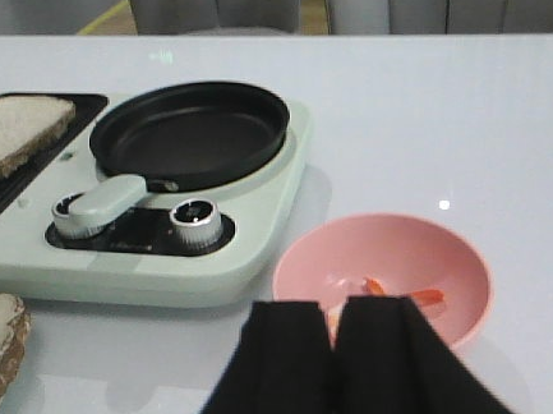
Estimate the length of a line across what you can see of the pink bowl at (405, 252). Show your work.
Real span: about 12.8 cm
Edge pixels: (293, 244), (490, 298)
Span in the image = sqrt((490 - 293)^2 + (298 - 244)^2) = 204 px
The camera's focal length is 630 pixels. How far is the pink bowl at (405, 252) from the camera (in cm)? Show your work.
Depth = focal length * real span / span in the image = 630 * 12.8 / 204 = 39.5 cm
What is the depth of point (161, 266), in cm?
40.6
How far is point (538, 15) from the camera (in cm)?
117.5
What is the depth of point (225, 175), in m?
0.47
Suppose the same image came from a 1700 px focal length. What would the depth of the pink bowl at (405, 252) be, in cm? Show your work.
Depth = focal length * real span / span in the image = 1700 * 12.8 / 204 = 106.7 cm
